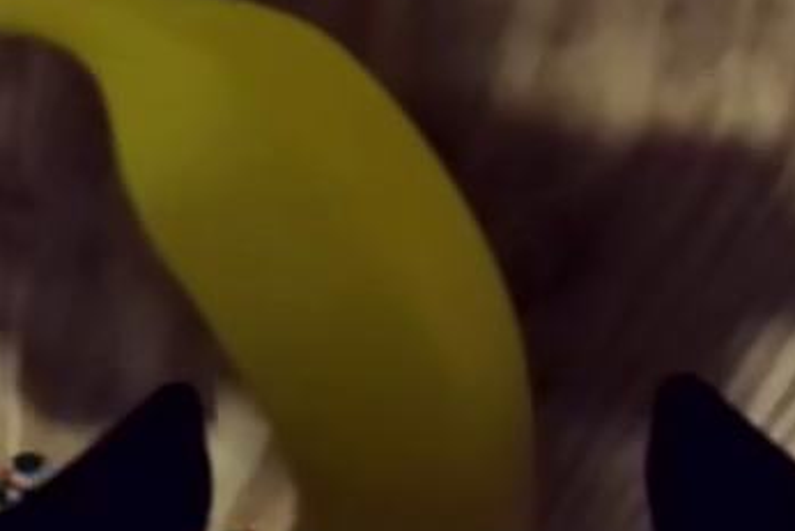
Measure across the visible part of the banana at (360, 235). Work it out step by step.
Real size ≈ 3.2 cm
Edge pixels: (205, 313), (456, 188)
Size in the image = √((456 − 205)² + (313 − 188)²) = 280 px
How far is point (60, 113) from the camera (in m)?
0.12
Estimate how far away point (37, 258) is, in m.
0.13
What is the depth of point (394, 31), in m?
0.11
